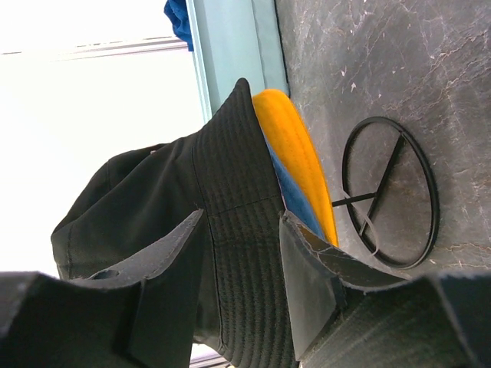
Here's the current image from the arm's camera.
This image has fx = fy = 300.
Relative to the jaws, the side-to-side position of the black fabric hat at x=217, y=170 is 0.6 inches to the left.
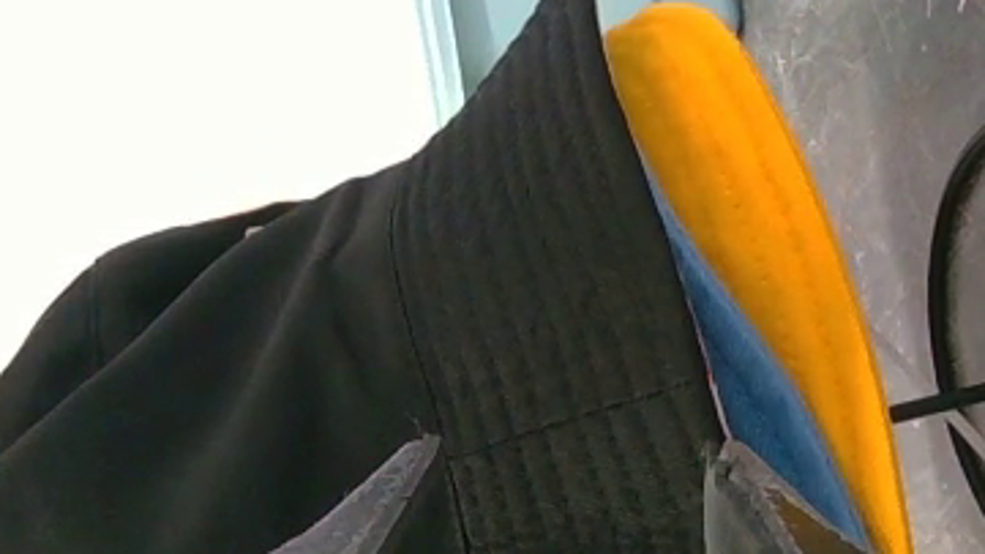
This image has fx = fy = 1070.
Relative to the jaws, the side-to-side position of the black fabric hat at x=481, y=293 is 0.6 inches to the left.
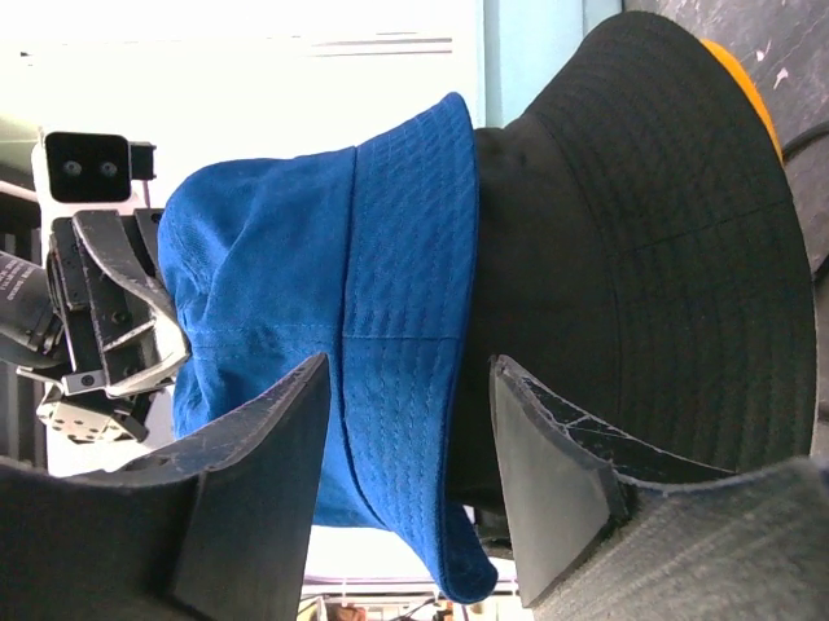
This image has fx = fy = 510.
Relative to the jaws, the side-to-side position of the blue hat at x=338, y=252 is 0.9 inches to the left.
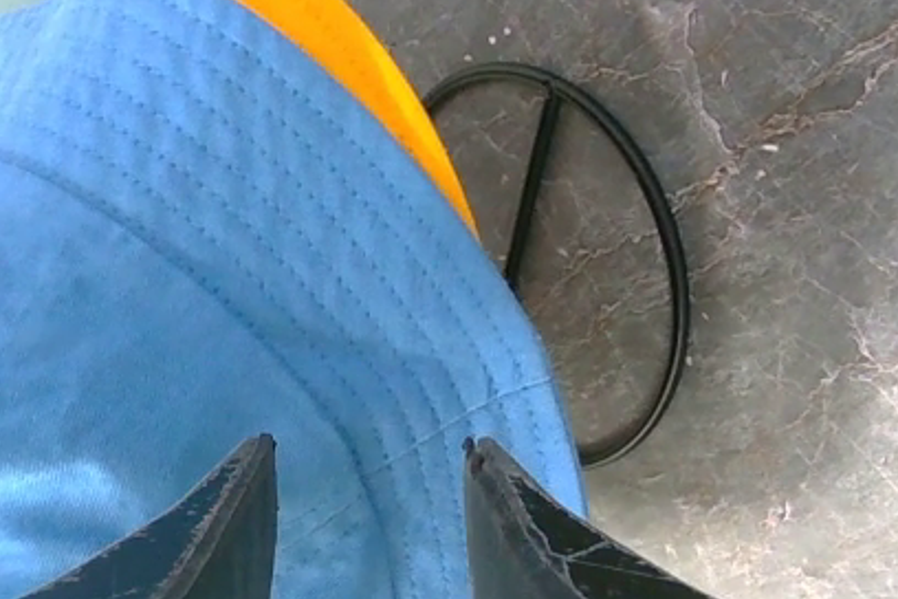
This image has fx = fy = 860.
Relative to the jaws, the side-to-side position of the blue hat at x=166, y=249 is 1.6 inches to the left.
